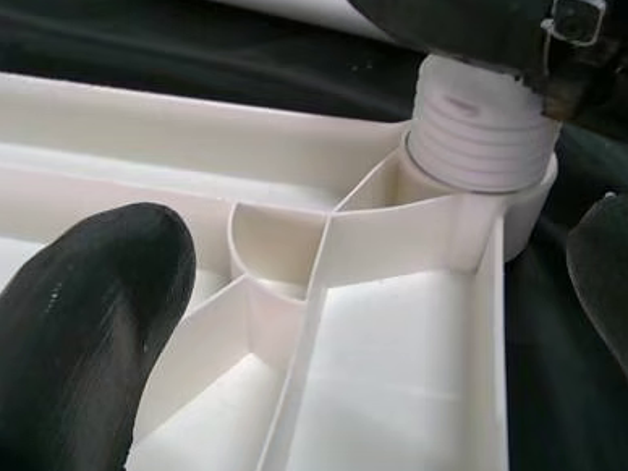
- At what distance from the camera does the socket appear? No need to be exact. Answer in a sentence.
- It's 24 centimeters away.
